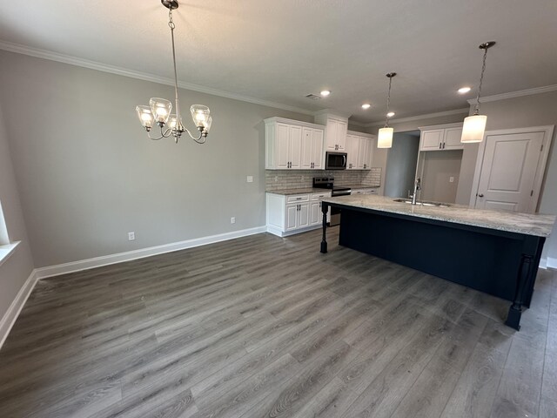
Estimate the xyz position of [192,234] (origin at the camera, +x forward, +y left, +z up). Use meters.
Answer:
(4.09, 1.53, -0.46)

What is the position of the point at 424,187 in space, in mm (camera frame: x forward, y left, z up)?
(6156, -3919, 573)

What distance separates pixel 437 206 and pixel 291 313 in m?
2.41

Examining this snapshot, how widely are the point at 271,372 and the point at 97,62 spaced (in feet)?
13.1

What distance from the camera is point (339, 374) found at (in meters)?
1.65

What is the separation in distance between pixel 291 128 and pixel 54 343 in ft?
14.8

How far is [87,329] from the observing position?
2.07m

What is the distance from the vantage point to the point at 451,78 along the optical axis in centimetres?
326

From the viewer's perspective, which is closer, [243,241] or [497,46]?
[497,46]

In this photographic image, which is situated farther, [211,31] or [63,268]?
[63,268]

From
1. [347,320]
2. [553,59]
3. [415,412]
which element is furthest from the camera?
[553,59]

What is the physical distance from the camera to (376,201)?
3508 millimetres

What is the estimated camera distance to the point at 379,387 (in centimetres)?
155

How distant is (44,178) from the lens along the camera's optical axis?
2816 mm

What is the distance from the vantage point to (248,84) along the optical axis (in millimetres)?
3646

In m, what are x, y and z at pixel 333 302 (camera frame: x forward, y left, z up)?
(2.50, -0.60, -1.02)

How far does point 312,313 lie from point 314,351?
0.47 m

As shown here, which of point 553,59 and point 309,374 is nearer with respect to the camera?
point 309,374

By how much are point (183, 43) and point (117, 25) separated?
59 cm

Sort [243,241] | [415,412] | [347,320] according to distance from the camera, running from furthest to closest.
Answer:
[243,241], [347,320], [415,412]

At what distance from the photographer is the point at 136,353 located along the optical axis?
1826 millimetres

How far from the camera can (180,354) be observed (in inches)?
71.3

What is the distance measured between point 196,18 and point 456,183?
6283mm
